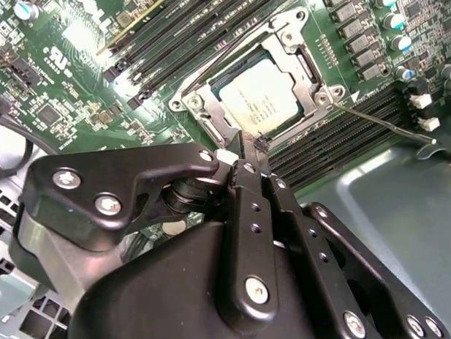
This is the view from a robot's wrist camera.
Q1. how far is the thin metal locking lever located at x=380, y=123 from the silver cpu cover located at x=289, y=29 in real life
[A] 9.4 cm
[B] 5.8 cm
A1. A

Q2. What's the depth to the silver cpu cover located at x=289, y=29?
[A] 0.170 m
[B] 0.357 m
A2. A

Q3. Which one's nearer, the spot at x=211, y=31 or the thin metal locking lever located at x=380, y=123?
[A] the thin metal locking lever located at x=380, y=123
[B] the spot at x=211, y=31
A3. B

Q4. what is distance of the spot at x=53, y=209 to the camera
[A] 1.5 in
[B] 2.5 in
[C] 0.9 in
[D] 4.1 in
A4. B

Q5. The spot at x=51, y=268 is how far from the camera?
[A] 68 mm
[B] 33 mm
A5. A

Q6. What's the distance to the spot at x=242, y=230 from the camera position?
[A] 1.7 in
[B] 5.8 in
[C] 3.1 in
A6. C

